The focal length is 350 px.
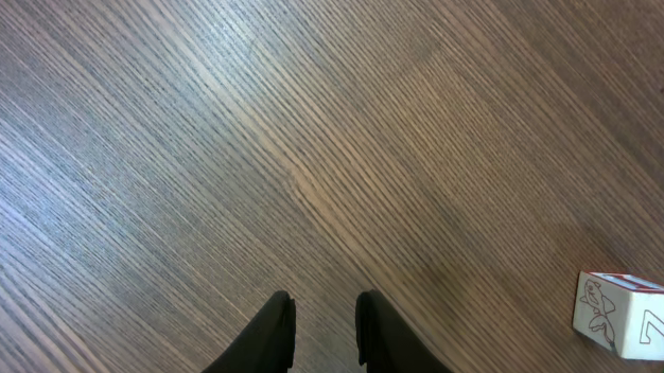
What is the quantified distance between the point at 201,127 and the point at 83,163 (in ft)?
0.19

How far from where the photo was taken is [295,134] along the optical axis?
0.535 feet

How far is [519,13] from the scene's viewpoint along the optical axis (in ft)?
0.55

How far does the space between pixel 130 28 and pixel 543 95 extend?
0.652 feet

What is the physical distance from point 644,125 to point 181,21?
23.3 cm

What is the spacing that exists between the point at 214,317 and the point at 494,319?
14.1cm

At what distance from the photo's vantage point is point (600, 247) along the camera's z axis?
0.18 meters

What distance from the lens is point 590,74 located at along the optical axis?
17.1cm

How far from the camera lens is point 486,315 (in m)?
0.18

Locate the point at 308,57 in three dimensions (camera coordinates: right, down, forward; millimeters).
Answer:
(-11, -60, 161)

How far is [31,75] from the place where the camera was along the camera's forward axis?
0.15 metres

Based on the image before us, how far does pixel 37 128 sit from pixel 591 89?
266mm

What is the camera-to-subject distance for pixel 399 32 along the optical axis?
0.535 feet

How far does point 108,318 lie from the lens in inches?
6.40

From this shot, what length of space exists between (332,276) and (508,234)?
0.299 feet

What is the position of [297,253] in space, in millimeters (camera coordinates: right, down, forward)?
(-17, 33, 167)

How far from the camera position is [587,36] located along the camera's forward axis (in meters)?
0.17

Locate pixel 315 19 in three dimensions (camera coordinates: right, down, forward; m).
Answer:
(-0.008, -0.078, 0.160)

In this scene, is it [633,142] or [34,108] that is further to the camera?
[633,142]
